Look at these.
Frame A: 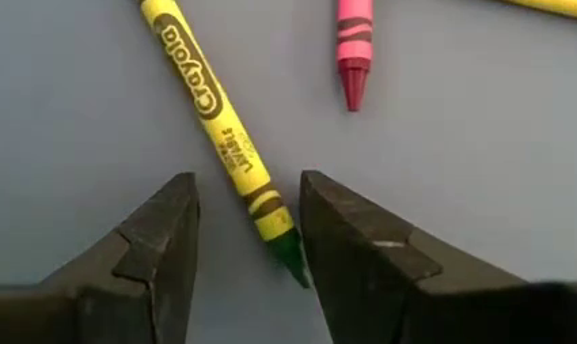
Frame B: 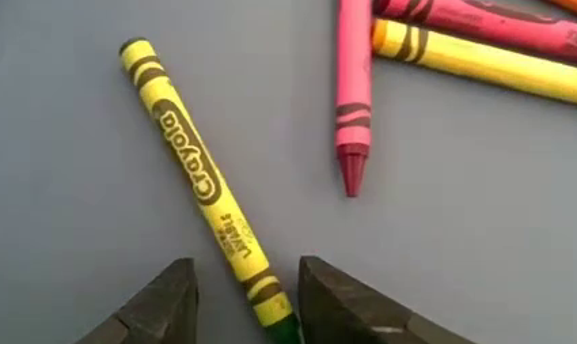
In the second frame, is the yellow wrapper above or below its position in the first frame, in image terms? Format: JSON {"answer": "below"}
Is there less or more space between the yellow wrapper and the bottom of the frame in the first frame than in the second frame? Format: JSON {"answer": "more"}
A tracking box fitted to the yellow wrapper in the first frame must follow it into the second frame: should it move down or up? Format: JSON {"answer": "down"}
